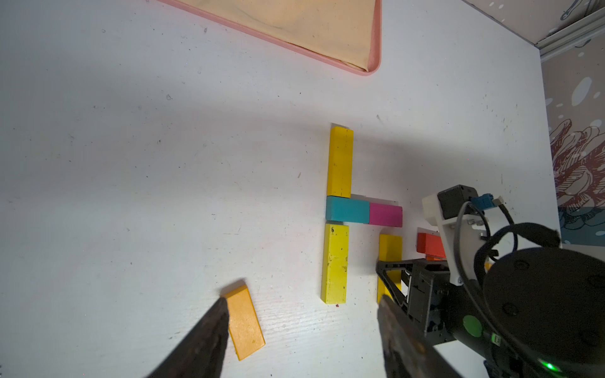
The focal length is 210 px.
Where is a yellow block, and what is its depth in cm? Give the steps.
Location: (337, 231)
Endpoints: (323, 263), (347, 265)
Size in the image = √((347 − 323)² + (265 − 263)²) = 24 px
True size ≈ 3.2 cm
Depth = focal length × true size ÷ size in the image = 210 × 3.2 ÷ 24 = 28.0 cm
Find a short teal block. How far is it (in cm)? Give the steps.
Location: (343, 209)
Endpoints: (347, 221), (349, 198)
Size in the image = √((349 − 347)² + (221 − 198)²) = 23 px
True size ≈ 2.9 cm
Depth = focal length × true size ÷ size in the image = 210 × 2.9 ÷ 23 = 26.5 cm
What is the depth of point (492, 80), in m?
0.466
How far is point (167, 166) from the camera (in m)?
0.223
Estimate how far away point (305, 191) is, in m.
0.275
